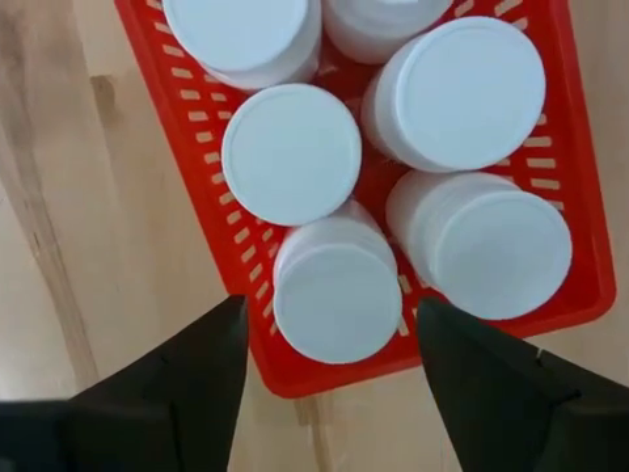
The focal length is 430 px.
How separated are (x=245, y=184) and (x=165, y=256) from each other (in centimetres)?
9.7

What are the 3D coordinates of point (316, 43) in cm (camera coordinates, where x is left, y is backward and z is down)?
(0.0, -11.8, -5.3)

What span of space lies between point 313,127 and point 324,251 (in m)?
0.032

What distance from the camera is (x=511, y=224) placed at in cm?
11.1

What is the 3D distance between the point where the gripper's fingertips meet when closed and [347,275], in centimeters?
1.2

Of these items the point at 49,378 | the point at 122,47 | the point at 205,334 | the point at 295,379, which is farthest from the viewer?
the point at 49,378

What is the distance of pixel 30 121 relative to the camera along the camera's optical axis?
0.176m

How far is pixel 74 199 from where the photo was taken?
0.604 ft

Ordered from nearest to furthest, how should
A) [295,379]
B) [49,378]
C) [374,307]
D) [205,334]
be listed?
[205,334]
[374,307]
[295,379]
[49,378]

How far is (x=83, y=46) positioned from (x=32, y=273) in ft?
0.347

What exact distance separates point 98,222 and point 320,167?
126 mm

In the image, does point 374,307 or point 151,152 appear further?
point 151,152

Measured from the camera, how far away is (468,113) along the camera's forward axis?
0.104 metres

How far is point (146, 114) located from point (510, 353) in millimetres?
161

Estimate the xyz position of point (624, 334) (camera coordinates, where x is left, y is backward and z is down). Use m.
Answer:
(-0.142, -0.198, 0.045)

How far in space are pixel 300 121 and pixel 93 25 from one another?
0.120 meters

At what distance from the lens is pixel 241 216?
0.472ft

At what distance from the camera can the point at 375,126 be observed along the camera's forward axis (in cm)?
13.1

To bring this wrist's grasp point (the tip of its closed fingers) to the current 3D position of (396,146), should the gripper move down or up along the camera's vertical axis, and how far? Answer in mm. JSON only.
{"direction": "up", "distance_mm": 45}

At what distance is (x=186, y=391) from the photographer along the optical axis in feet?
0.203

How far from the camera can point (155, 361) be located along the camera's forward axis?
69 millimetres

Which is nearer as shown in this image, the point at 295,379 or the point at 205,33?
the point at 205,33

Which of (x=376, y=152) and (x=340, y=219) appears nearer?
(x=340, y=219)

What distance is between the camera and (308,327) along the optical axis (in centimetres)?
11.9

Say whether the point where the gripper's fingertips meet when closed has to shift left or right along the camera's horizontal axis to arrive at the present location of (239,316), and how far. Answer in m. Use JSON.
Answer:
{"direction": "left", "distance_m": 0.022}

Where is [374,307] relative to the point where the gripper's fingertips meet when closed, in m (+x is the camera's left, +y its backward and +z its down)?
(-0.011, -0.008, 0.000)

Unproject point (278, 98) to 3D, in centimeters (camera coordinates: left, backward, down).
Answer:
(0.9, -10.4, -3.3)
